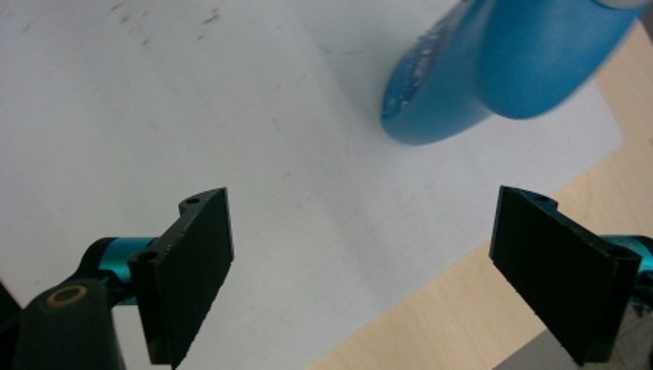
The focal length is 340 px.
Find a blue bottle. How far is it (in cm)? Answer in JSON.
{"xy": [509, 54], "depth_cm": 12.5}
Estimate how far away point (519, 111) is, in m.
0.138
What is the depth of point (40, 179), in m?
0.250
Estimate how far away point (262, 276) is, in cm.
27.1
